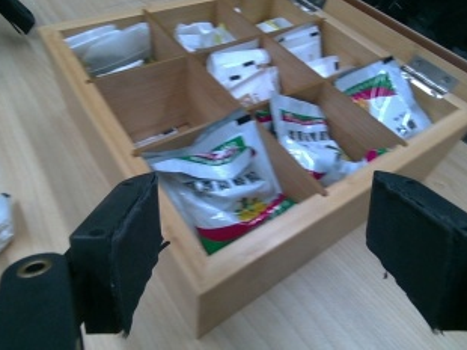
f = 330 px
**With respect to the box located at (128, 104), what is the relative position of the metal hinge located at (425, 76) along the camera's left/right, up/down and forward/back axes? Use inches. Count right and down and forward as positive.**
[8.7, -1.0, 0.7]

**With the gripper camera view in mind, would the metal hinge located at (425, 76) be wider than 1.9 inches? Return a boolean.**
false

